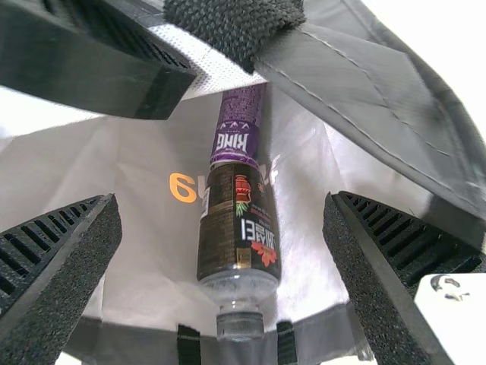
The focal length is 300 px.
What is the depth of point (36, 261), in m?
0.077
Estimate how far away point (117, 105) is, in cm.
9.5
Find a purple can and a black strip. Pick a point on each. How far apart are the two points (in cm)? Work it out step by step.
Purple can: pixel (235, 144), depth ≈ 31.8 cm
Black strip: pixel (187, 336), depth ≈ 22.8 cm
Gap in the image plane ≈ 16.2 cm
Depth gap = 31.8 − 22.8 = 9.0 cm
Straight-line distance = √(gap in the image plane² + depth gap²) = √(16.2² + 9.0²) = 18.5 cm
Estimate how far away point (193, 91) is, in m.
0.122
